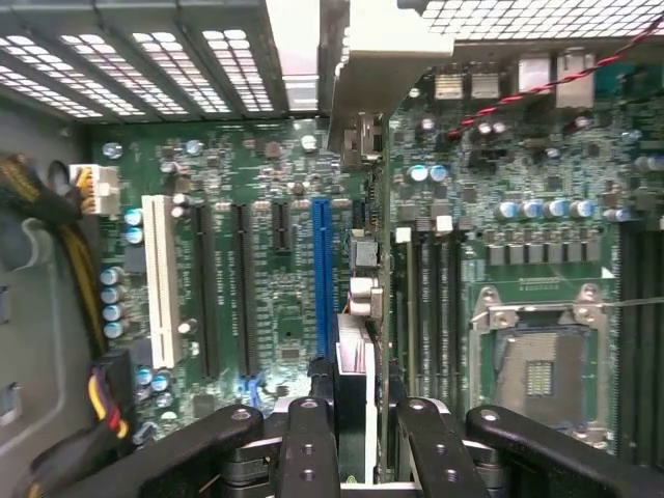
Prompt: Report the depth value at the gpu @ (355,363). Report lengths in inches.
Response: 4.9

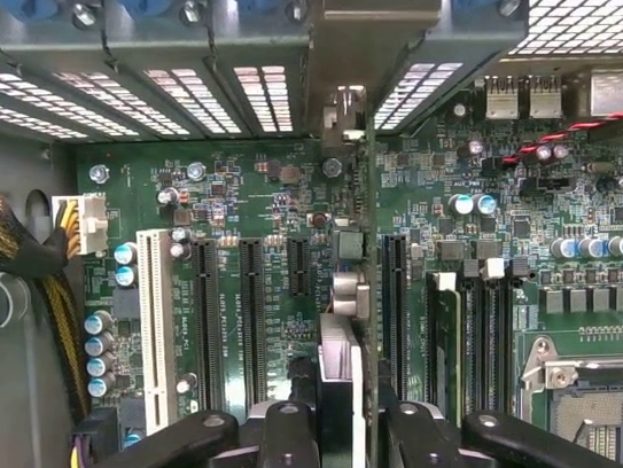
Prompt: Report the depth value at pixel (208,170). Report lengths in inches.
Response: 7.7

